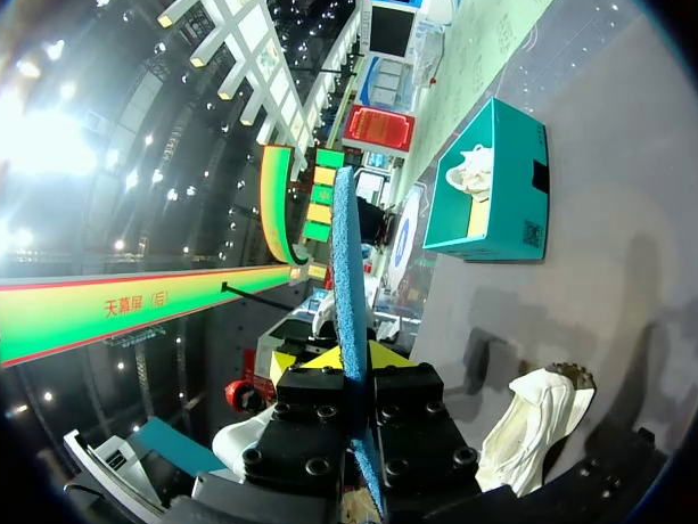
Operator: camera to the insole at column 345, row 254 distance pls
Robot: 8.8 cm
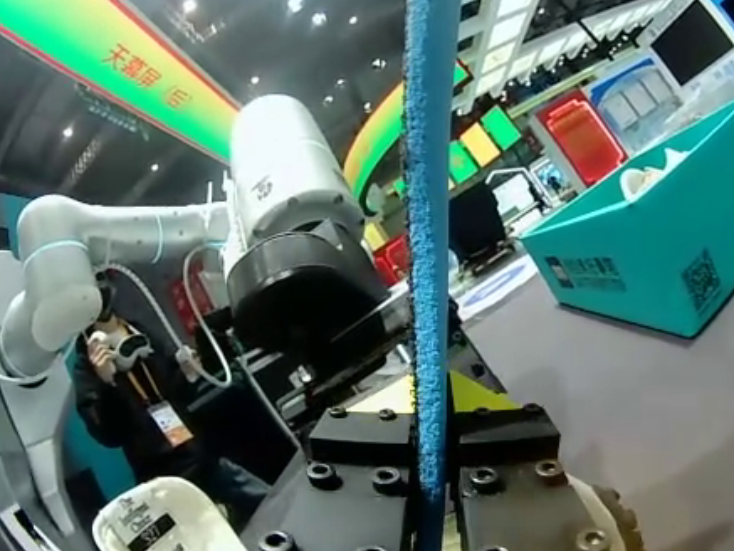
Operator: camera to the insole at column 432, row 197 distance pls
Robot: 6.4 cm
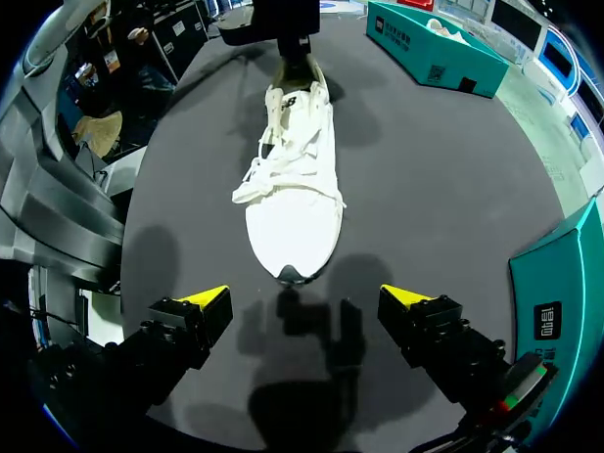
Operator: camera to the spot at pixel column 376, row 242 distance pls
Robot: 23.1 cm
